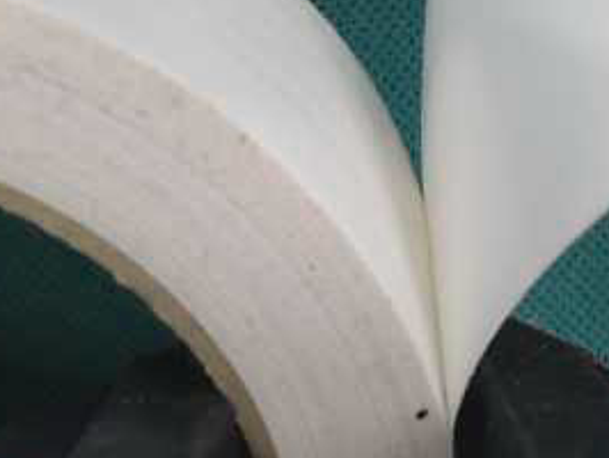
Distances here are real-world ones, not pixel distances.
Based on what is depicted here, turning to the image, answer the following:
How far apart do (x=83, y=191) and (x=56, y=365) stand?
0.084m

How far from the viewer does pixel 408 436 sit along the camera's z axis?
118mm

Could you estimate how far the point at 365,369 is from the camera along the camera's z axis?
0.115 meters

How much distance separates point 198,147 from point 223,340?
16mm

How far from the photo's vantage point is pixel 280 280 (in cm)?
11.2

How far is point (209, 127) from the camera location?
0.107 m

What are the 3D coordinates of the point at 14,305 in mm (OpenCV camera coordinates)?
(-37, 10, 187)

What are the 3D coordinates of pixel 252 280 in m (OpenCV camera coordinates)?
(-0.004, 0.004, 0.112)

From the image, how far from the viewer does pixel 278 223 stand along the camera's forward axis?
0.110m

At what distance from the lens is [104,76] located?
4.14 inches

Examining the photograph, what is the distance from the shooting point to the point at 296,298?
0.370 feet

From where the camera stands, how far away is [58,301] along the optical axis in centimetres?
18.7

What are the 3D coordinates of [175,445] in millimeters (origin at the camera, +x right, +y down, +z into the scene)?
(-9, 16, 106)

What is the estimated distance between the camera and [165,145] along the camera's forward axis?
10.8 centimetres
